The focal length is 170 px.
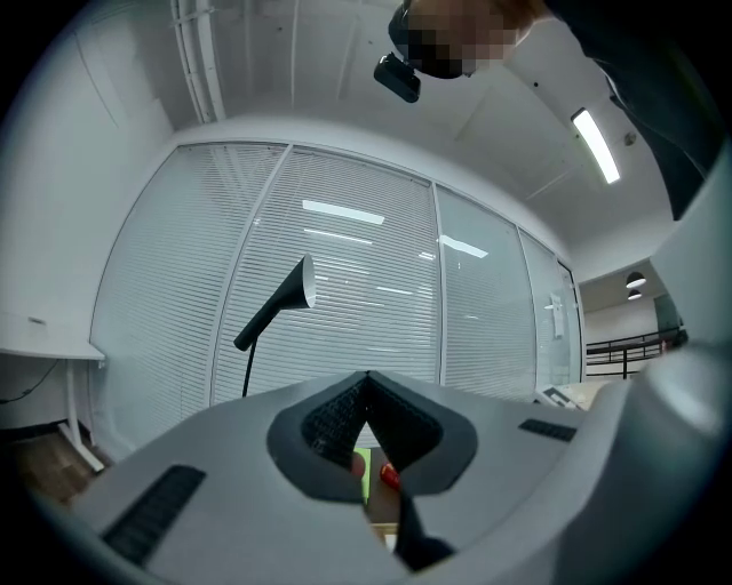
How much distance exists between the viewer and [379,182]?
1.02m

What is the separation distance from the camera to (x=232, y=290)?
66.7 centimetres

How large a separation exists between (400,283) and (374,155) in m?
0.96

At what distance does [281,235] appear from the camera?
2.557 ft

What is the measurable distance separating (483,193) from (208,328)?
2234 mm

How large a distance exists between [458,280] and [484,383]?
2.168ft

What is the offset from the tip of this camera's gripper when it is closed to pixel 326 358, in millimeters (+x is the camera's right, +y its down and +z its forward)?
(-175, 240, 596)

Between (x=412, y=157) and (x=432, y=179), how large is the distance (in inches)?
11.06

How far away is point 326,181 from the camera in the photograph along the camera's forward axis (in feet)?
3.03

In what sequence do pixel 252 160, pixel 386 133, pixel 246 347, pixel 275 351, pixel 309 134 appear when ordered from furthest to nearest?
pixel 386 133 → pixel 309 134 → pixel 252 160 → pixel 275 351 → pixel 246 347

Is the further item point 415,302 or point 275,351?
point 415,302

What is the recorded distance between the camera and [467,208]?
1.19m

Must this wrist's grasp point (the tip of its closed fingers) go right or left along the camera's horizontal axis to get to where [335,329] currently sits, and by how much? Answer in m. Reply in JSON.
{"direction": "left", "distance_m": 0.138}

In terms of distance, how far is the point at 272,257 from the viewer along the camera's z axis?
74.6 centimetres

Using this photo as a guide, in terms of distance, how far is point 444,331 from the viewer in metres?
0.85

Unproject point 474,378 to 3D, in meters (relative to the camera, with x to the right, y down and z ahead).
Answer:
(0.635, 0.518, 0.847)

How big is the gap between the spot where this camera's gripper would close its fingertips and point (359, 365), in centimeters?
68.2

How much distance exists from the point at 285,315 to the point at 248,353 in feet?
0.76

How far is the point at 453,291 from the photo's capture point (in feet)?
3.09

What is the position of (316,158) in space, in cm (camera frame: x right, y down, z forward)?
(-32.3, -87.5, 95.6)

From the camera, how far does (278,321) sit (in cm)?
69.2

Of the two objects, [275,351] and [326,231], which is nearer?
[275,351]

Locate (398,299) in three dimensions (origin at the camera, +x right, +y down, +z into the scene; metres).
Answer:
(0.166, 0.048, 0.848)

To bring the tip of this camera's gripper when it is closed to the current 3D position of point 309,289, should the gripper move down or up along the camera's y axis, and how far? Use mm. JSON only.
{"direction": "up", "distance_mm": 55}

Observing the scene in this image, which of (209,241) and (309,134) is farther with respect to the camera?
(309,134)

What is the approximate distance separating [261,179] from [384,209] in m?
0.75

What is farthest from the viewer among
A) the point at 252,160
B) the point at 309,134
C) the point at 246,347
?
the point at 309,134
